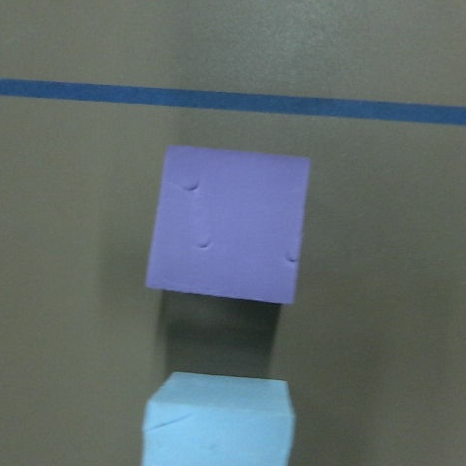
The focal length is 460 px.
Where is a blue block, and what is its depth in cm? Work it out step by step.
Position in the image: (205, 421)
Edge pixels: (144, 420), (294, 420)
Span in the image = 294 − 144 = 150 px
True span ≈ 6.1 cm
Depth = focal length × true span / span in the image = 460 × 6.1 / 150 = 18.7 cm
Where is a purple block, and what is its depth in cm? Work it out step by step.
Position in the image: (229, 216)
Edge pixels: (157, 215), (301, 231)
Span in the image = √((301 − 157)² + (231 − 215)²) = 145 px
True span ≈ 6.0 cm
Depth = focal length × true span / span in the image = 460 × 6.0 / 145 = 19.0 cm
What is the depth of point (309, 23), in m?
0.257
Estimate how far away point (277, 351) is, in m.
0.242
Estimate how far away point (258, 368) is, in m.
0.241
